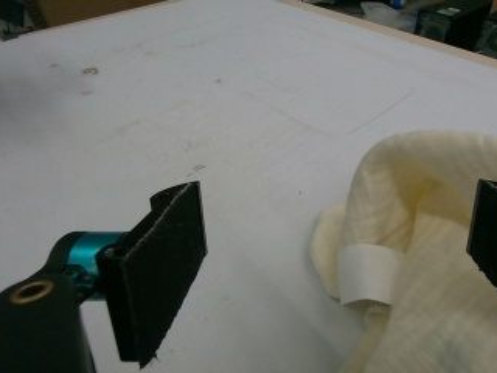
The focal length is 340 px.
Estimate the small white tag at column 367, row 274's real width, not how big it looks in the image. Round it.
3cm
Estimate, in the real 3D scene, the distance from the cloth at column 452, row 210 to the small white tag at column 367, row 274. Round it.
5cm
